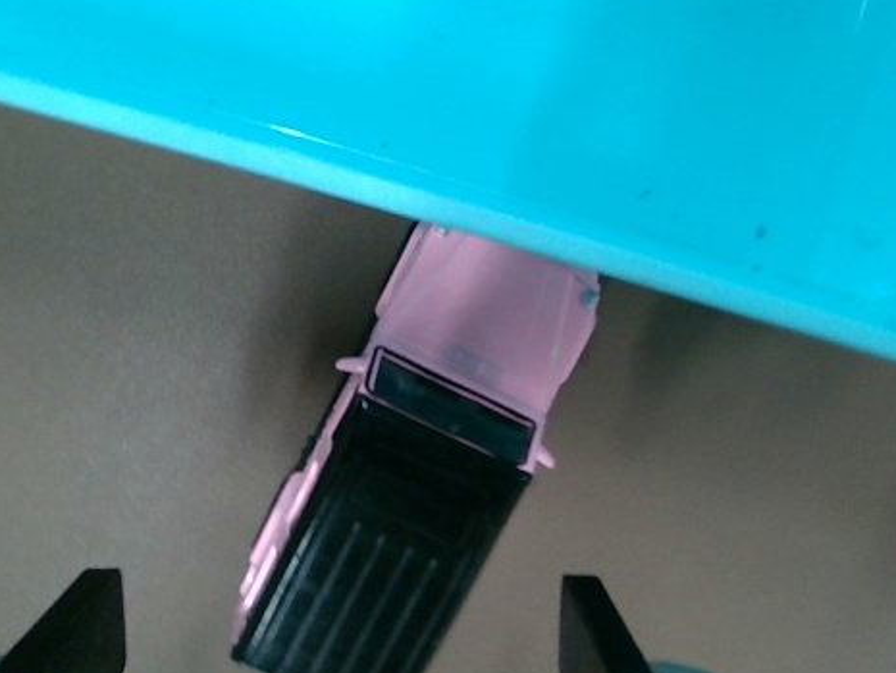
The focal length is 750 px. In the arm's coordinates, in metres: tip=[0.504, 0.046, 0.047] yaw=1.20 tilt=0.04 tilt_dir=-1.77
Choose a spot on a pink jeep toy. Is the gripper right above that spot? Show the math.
Pink jeep toy: at (413, 486)
Where the gripper would land: (351, 575)
Gap right in the picture ≈ 0.014 m
Gap up in the picture ≈ 0.021 m
Picture right, in the arm's axes = (cos(yaw), sin(yaw)) = (cos(1.20), sin(1.20)) = (0.362, 0.932)
Picture up, in the arm's axes = (-sin(yaw), cos(yaw)) = (-0.932, 0.362)
Move = gap right × picture right + gap up × picture up = 0.014 × (0.362, 0.932) + 0.021 × (-0.932, 0.362) = (-0.015, 0.021) m
New position = tip + move = (0.504, 0.046) + (-0.015, 0.021) = (0.489, 0.067) m
Distance to move = √((-0.015)² + 0.021²) = 0.026 m
Lined up (within 0.02 m)? 0.026 ≥ 0.02, so no
